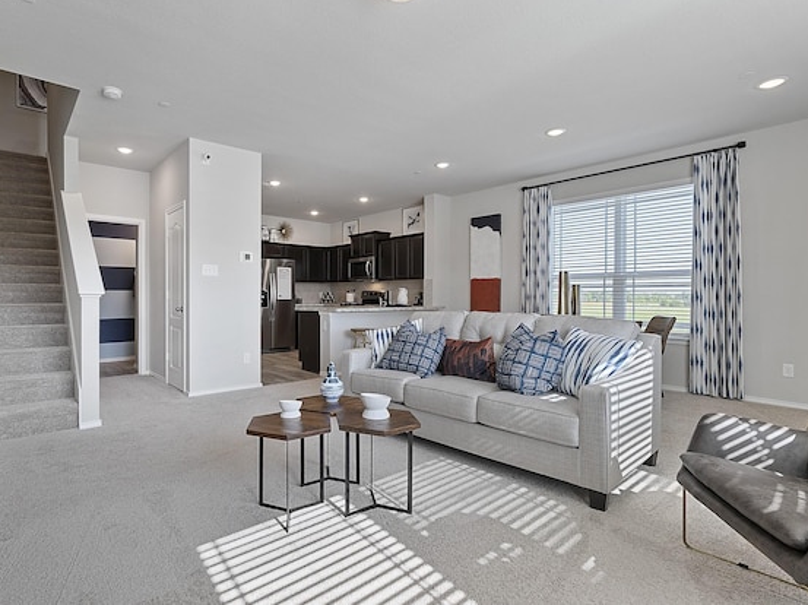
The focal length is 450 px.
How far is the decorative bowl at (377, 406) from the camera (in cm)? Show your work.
Edge pixels: (360, 398), (390, 398)
True size ~ 15.6 cm
Size in the image = 390 - 360 = 30 px
Depth = focal length * true size / size in the image = 450 * 15.6 / 30 = 234.0 cm
